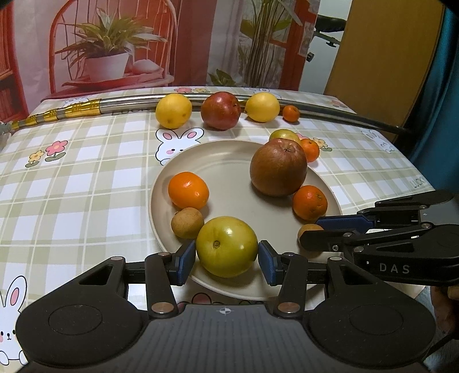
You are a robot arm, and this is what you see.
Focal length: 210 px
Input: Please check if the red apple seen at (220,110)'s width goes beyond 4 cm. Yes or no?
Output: yes
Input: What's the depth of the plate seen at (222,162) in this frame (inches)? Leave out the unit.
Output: 9.8
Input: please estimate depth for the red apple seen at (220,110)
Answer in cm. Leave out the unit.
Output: 28.6
